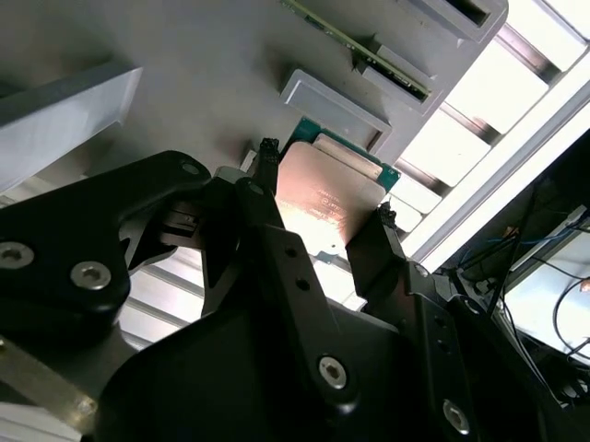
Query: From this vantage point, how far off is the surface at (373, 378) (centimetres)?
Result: 7.3 cm
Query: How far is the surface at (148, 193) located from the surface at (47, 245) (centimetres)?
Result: 2.8 cm
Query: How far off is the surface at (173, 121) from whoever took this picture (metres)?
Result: 0.198 m
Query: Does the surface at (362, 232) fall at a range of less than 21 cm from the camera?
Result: yep
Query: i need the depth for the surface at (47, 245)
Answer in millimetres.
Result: 65 mm
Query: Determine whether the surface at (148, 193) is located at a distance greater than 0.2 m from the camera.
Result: nope
